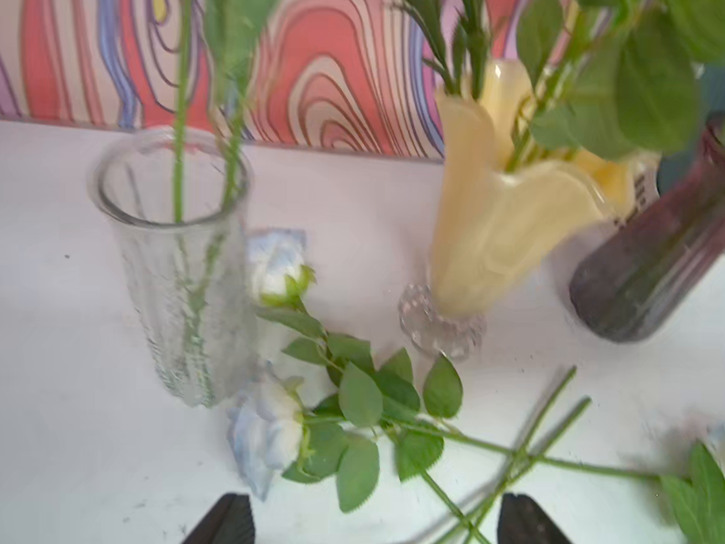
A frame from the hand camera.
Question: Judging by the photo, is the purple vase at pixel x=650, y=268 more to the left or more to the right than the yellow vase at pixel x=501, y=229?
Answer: right

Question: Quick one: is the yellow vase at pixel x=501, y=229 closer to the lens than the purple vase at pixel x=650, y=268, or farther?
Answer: closer

